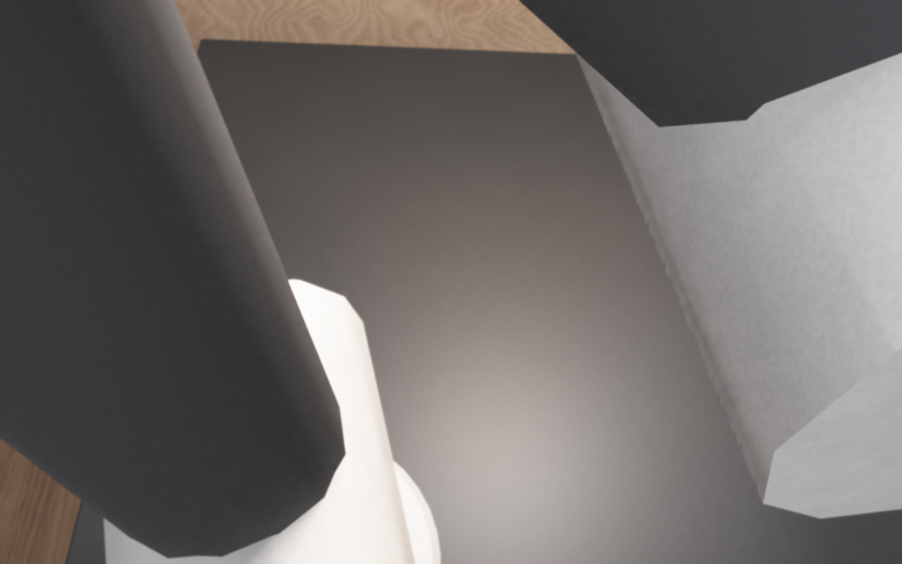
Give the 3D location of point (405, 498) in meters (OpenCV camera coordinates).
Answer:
(-0.023, 0.109, 0.485)

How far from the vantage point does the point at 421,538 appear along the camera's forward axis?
474mm

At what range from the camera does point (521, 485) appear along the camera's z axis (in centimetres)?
52.4

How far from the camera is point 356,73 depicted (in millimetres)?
678

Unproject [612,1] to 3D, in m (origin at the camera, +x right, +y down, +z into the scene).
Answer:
(0.017, -0.029, 0.098)

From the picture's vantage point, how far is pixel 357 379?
36.0 cm

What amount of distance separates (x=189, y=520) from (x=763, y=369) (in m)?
0.20

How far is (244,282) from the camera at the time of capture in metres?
0.21

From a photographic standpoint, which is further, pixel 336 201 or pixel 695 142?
pixel 336 201

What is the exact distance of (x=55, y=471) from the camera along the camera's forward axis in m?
0.24

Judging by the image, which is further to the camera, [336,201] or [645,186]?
[336,201]

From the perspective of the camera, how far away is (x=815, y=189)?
101mm

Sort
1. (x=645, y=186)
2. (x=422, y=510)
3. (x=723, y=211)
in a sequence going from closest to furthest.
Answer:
(x=723, y=211) < (x=645, y=186) < (x=422, y=510)

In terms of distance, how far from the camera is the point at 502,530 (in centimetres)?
51.2

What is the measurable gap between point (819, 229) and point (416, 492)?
1.338 feet

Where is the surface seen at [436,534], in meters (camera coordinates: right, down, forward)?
(-0.007, 0.126, 0.479)

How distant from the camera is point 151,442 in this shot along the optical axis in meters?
0.22

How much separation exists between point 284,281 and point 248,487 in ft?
0.19

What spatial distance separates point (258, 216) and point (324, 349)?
0.13 meters

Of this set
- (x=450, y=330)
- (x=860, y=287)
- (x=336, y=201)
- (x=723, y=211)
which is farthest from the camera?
(x=336, y=201)

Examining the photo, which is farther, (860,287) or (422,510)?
(422,510)

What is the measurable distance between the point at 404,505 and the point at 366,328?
0.418 feet

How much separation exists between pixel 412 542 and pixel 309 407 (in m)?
0.21
